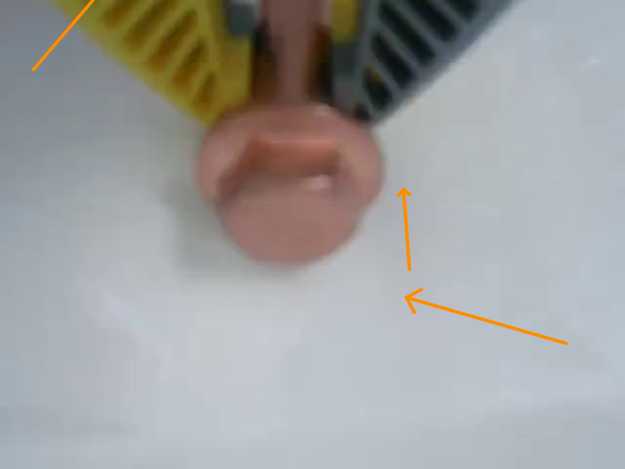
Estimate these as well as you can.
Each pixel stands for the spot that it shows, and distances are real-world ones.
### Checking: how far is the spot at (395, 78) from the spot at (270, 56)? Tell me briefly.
~2.5 cm

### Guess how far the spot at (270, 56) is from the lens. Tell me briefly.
Around 8.7 cm.

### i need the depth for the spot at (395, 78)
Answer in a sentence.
I'd say 8.0 cm.

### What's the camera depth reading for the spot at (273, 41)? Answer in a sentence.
The depth is 8.7 cm.

